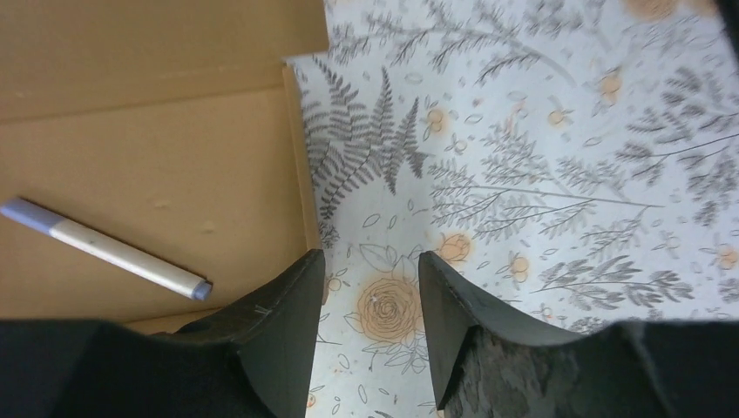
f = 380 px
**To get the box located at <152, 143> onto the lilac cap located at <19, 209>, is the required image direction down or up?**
Down

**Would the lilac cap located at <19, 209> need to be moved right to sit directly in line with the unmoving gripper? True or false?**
True

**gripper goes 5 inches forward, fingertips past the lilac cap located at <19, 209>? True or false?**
True

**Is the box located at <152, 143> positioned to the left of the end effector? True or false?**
True

